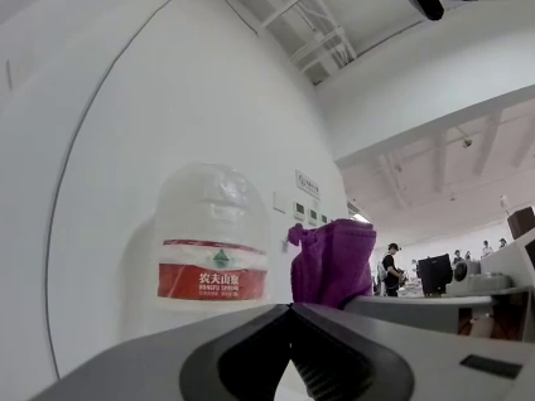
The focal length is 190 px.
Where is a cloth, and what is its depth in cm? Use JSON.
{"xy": [328, 260], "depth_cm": 12.2}
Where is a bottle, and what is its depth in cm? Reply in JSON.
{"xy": [213, 238], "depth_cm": 31.5}
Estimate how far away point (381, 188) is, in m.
4.602
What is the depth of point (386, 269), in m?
3.619
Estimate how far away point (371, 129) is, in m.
1.613
